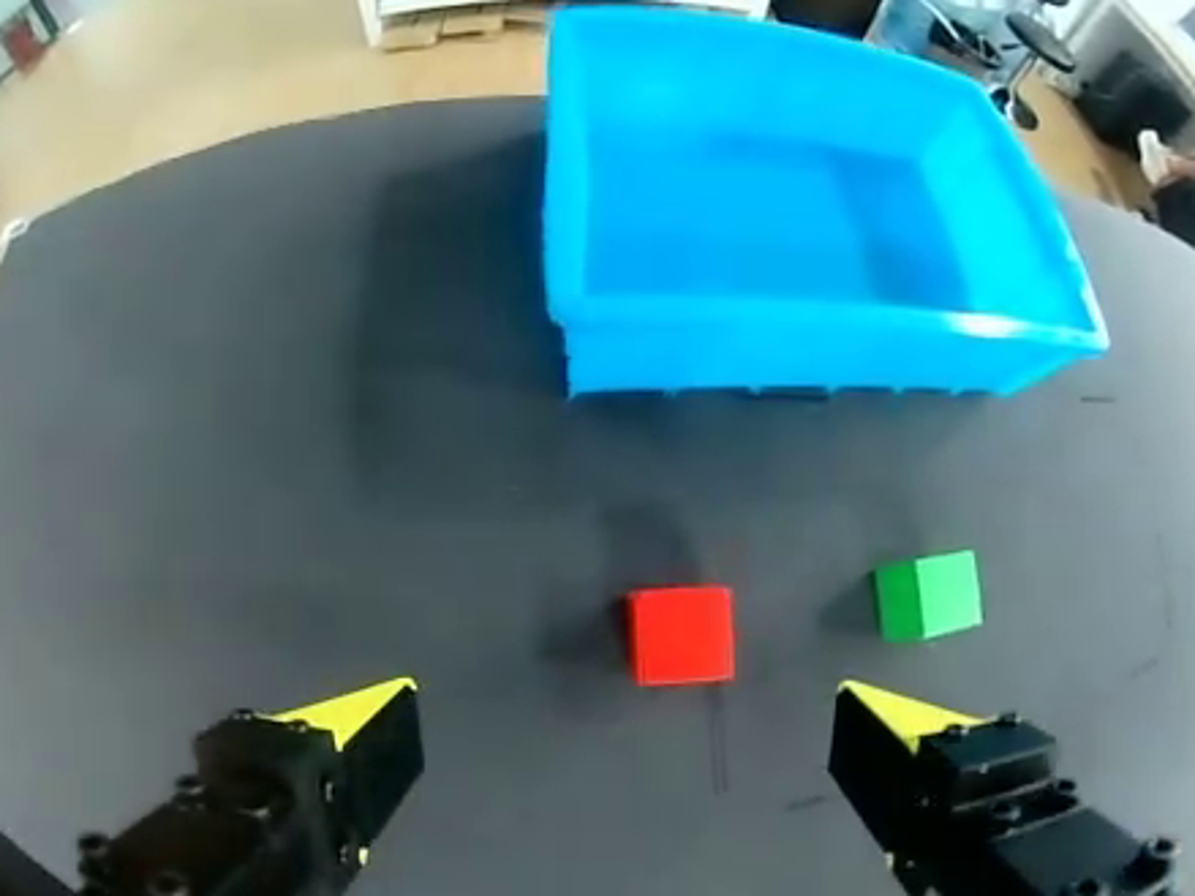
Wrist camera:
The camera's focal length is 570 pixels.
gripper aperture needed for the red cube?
1.3 inches.
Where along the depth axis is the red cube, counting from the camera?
6.8 inches.
